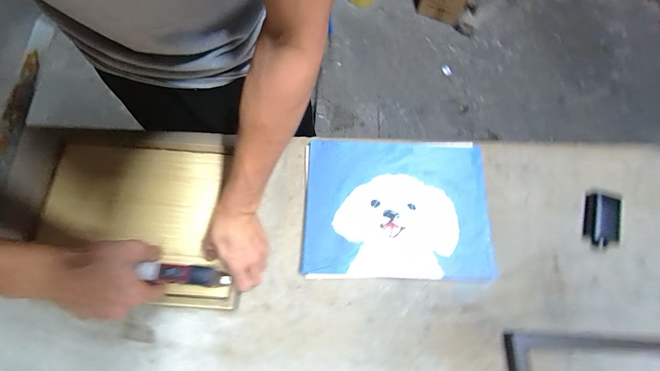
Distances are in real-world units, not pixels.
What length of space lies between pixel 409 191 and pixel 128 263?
15.90 inches

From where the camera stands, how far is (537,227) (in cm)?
46.2

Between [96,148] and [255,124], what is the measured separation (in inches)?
14.39

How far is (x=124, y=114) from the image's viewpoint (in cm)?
133.3

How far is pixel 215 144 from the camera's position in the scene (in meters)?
0.50

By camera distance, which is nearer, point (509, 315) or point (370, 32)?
point (509, 315)

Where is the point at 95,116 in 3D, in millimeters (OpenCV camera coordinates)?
(-1062, -311, 1270)

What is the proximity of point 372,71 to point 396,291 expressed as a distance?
132.8cm

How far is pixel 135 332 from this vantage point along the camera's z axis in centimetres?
41.7

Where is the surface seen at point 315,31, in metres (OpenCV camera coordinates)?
(-0.013, -0.136, 0.248)

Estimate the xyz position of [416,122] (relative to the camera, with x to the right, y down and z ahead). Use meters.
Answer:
(0.417, -0.303, 1.349)

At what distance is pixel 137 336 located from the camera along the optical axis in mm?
416

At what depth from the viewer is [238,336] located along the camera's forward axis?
1.367 ft

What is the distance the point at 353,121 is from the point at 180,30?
1113 millimetres

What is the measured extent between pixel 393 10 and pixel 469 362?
5.691 ft

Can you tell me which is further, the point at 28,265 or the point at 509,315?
the point at 509,315

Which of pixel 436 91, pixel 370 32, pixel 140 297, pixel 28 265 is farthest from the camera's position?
pixel 370 32

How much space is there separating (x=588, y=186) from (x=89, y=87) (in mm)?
1801

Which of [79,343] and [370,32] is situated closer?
[79,343]

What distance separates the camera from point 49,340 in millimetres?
413

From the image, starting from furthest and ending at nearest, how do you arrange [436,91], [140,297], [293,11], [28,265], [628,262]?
[436,91], [628,262], [140,297], [28,265], [293,11]

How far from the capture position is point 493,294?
1.435 ft

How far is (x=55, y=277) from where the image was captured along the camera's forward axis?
26.1cm
